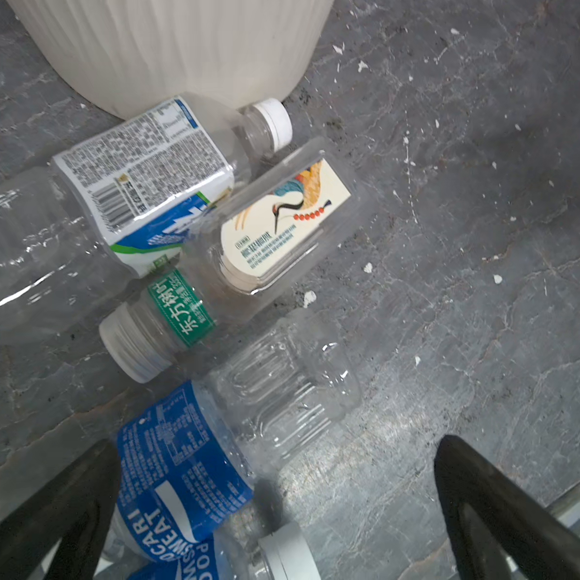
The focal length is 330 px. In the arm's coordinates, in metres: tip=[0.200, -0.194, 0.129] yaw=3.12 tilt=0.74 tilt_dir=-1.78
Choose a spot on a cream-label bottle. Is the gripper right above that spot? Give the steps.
Cream-label bottle: pixel (282, 216)
Going straight down, the gripper lands at: (253, 426)
Gap right in the picture ≈ 0.014 m
Gap up in the picture ≈ 0.098 m
Picture right, in the arm's axes = (cos(yaw), sin(yaw)) = (cos(3.12), sin(3.12)) = (-1.000, 0.022)
Picture up, in the arm's axes = (-sin(yaw), cos(yaw)) = (-0.022, -1.000)
Move = gap right × picture right + gap up × picture up = 0.014 × (-1.000, 0.022) + 0.098 × (-0.022, -1.000) = (-0.016, -0.098) m
New position = tip + move = (0.200, -0.194) + (-0.016, -0.098) = (0.184, -0.292) m
Distance to move = √((-0.016)² + (-0.098)²) = 0.099 m
Lined up (within 0.02 m)? 0.099 ≥ 0.02, so no
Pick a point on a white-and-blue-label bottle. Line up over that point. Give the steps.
White-and-blue-label bottle: pixel (137, 184)
Going straight down, the gripper lands at: (253, 426)
Gap right in the picture ≈ -0.059 m
Gap up in the picture ≈ 0.106 m
Picture right, in the arm's axes = (cos(yaw), sin(yaw)) = (cos(3.12), sin(3.12)) = (-1.000, 0.022)
Picture up, in the arm's axes = (-sin(yaw), cos(yaw)) = (-0.022, -1.000)
Move = gap right × picture right + gap up × picture up = -0.059 × (-1.000, 0.022) + 0.106 × (-0.022, -1.000) = (0.057, -0.107) m
New position = tip + move = (0.200, -0.194) + (0.057, -0.107) = (0.257, -0.301) m
Distance to move = √(0.057² + (-0.107)²) = 0.121 m
Already lined up (within 0.02 m)? 0.121 ≥ 0.02, so no
